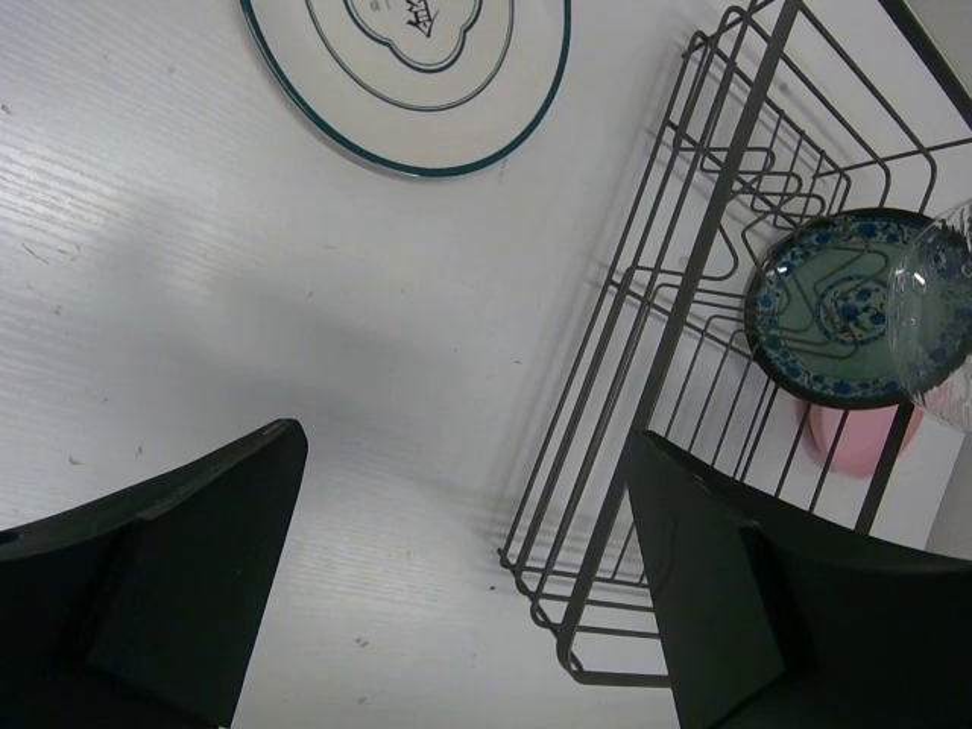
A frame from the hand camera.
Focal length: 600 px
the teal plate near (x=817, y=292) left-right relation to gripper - right
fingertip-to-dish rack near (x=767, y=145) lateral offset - right: 0.22 m
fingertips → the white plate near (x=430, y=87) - 0.23 m
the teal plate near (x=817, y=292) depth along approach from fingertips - 0.25 m
